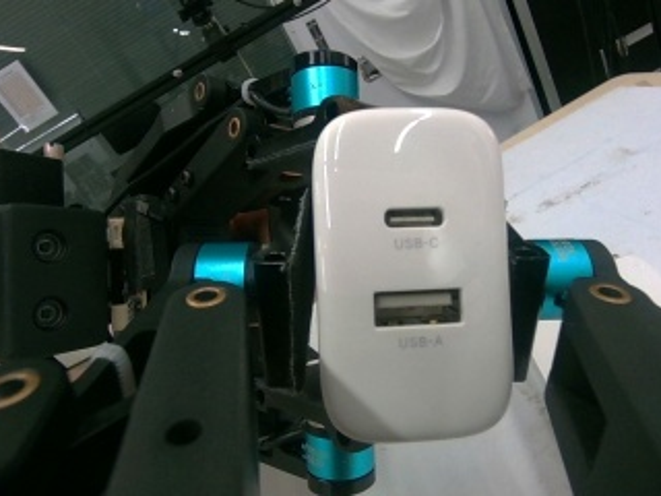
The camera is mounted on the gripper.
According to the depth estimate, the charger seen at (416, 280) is 2.8 inches from the camera.
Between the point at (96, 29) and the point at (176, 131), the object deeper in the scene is the point at (96, 29).
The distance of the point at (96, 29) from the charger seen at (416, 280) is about 104.8 inches.
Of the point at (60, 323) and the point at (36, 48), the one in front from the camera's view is the point at (60, 323).
